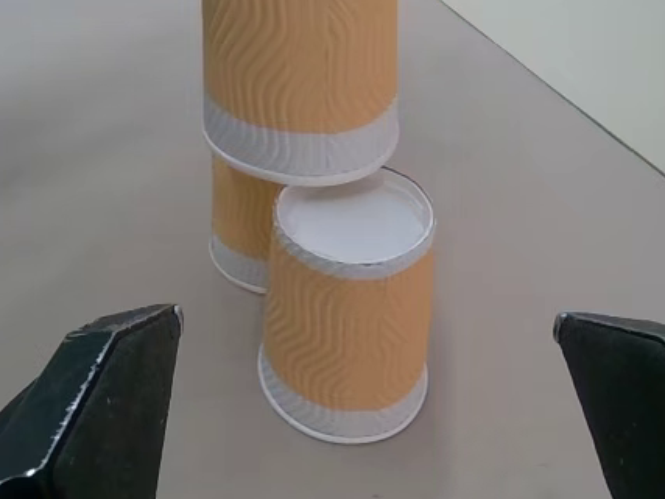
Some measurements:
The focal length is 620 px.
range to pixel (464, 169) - 37.7 cm
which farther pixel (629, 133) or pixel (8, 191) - Pixel (629, 133)
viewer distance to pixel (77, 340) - 7.3 cm
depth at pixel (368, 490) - 22.2 cm
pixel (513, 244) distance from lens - 32.7 cm
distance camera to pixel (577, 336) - 9.5 cm
